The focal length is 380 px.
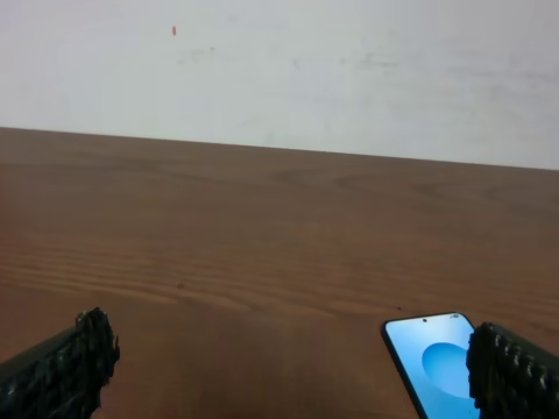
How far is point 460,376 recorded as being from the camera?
268 millimetres

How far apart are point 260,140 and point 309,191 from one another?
0.165m

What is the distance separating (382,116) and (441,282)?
310mm

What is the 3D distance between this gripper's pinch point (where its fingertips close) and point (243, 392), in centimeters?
19.2

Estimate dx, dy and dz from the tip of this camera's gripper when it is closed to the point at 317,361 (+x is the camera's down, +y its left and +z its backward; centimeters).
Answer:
(8.1, -2.7, -18.9)

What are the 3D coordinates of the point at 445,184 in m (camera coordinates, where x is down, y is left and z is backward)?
(-0.036, -0.240, -0.539)

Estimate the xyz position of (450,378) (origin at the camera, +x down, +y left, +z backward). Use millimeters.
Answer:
(122, -123, -266)

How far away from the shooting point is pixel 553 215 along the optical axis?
18.83 inches

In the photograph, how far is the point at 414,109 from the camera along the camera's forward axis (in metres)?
0.575

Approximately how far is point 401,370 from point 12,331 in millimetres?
300

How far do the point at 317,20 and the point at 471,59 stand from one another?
0.749ft

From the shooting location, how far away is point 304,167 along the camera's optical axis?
569 mm

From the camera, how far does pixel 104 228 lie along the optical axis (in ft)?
1.378

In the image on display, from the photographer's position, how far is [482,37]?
0.517m

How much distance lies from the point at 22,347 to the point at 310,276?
0.782 ft

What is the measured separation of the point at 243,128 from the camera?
2.026ft

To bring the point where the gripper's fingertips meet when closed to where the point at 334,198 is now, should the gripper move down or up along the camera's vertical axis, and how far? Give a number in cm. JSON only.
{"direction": "up", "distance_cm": 4.8}

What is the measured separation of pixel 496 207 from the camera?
19.28 inches

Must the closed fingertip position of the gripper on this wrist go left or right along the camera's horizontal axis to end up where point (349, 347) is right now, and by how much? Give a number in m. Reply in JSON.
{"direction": "right", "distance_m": 0.054}

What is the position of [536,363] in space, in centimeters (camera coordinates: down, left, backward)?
(3.0, -5.0, -7.1)

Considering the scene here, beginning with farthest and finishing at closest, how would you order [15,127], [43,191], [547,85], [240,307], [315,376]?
[15,127] > [547,85] > [43,191] > [240,307] > [315,376]

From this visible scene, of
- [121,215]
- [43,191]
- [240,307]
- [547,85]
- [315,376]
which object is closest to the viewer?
[315,376]

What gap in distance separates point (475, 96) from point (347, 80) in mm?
194

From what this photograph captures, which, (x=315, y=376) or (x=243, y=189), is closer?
(x=315, y=376)

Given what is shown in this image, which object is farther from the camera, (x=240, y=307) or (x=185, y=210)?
(x=185, y=210)

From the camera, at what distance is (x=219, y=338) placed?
0.300m
